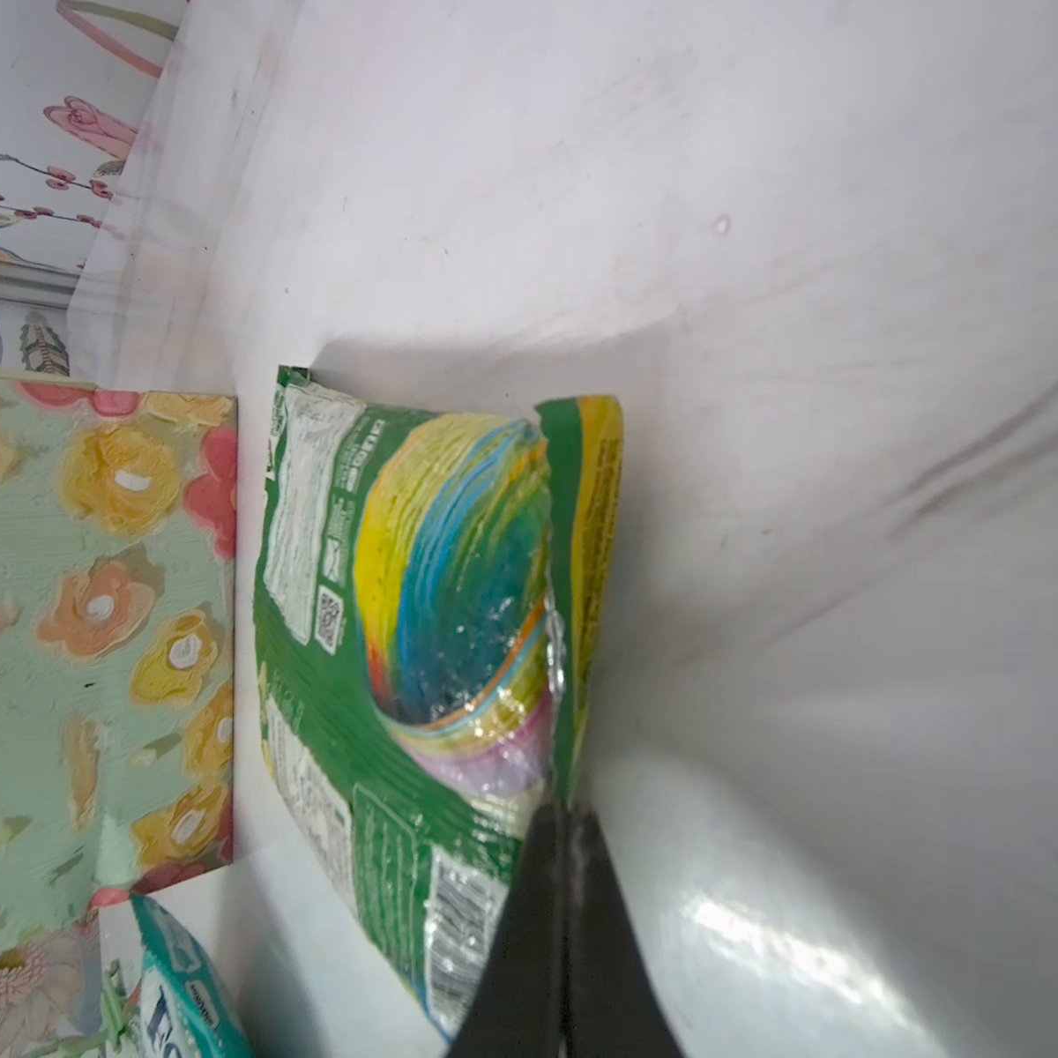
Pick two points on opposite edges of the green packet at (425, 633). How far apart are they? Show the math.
True size ~ 9.8 cm
Edges: (391, 964), (449, 414)
Size in pixels = sqrt((449 - 391)**2 + (964 - 414)**2) = 553 px
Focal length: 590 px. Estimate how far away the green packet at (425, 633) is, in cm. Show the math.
Depth = focal length * true size / size in pixels = 590 * 9.8 / 553 = 10.5 cm
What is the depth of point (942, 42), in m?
0.074
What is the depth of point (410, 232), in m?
0.158
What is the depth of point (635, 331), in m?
0.108
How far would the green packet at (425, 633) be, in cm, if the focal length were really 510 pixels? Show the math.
Depth = focal length * true size / size in pixels = 510 * 9.8 / 553 = 9.0 cm
